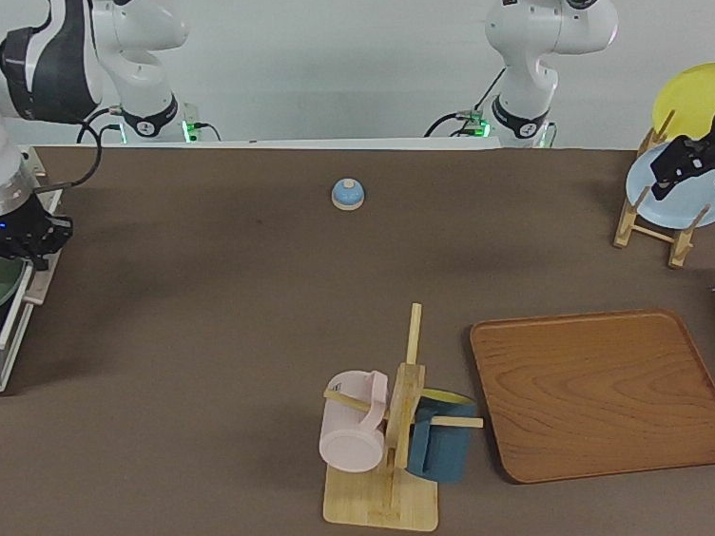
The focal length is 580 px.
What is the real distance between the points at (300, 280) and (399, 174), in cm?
33.1
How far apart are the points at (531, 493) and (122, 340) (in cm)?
68.2
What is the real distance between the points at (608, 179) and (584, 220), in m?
0.138
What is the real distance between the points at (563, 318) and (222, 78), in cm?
130.4
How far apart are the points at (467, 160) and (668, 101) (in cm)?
39.4
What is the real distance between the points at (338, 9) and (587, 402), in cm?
125.6
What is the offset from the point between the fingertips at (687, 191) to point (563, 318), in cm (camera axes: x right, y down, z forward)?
-7.5, 19.1, 22.9
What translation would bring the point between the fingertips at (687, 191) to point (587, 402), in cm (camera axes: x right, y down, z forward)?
-7.0, 31.4, 14.5
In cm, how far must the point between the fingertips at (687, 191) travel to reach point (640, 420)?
36.2
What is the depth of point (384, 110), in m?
1.957
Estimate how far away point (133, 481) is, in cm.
84.3
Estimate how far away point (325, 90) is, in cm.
188.6
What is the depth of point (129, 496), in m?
0.831
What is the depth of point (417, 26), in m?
1.701
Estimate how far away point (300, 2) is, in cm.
163.0
